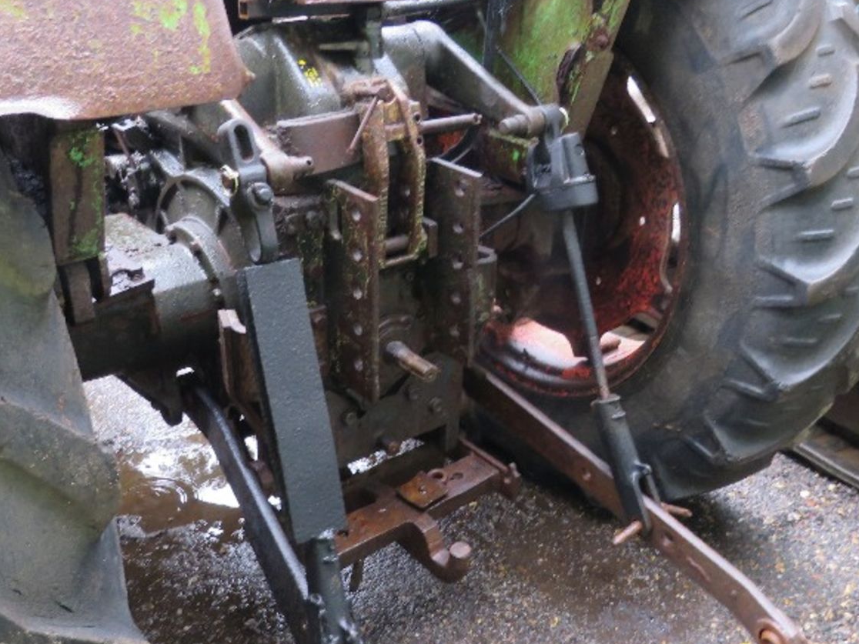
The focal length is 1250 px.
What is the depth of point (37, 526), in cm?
146.6
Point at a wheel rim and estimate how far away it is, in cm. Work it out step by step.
Location: (608, 254)
Endpoints: (561, 393), (653, 98)
Size in pixels = √((653 − 561)² + (393 − 98)²) = 309 px
Actual size ≈ 65.4 cm
Distance from the camera = focal length × actual size ÷ size in pixels = 1250 × 65.4 ÷ 309 = 264.6 cm
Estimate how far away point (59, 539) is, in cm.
149.1
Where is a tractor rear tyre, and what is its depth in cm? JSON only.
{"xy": [730, 198], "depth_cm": 227.9}
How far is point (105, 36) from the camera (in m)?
1.291
